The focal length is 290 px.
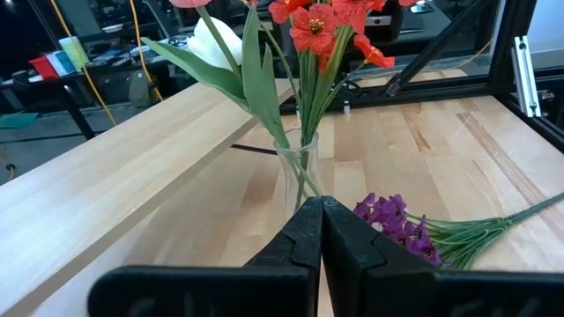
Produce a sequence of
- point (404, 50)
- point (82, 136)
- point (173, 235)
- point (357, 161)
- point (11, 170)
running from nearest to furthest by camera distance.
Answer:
point (173, 235), point (357, 161), point (404, 50), point (11, 170), point (82, 136)

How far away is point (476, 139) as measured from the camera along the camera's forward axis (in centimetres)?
47.9

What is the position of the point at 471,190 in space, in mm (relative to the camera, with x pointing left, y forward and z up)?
(-254, 386, -40)

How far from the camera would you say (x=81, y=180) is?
0.29 m

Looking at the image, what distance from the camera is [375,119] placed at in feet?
1.96

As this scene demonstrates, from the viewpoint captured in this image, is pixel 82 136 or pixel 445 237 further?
pixel 82 136

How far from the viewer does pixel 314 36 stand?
0.20 m

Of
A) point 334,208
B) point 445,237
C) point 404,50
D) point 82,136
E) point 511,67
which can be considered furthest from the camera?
point 82,136

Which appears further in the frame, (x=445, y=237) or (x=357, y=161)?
(x=357, y=161)

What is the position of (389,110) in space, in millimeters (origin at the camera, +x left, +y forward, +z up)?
(-228, 617, 111)

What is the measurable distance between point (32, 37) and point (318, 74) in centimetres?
426.5

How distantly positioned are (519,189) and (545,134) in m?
0.17

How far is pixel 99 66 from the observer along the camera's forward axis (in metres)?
1.97

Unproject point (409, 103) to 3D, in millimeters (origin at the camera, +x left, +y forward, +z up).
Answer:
(-276, 629, 129)

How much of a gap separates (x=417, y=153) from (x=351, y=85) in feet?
0.94

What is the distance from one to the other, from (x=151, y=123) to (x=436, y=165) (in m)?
0.42

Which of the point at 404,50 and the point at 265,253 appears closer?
the point at 265,253

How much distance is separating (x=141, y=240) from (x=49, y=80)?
7.497ft

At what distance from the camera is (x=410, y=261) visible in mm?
60

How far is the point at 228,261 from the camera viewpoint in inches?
14.03

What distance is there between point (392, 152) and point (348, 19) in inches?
13.00

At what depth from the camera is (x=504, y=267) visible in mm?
290

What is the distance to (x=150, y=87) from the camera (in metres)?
1.93
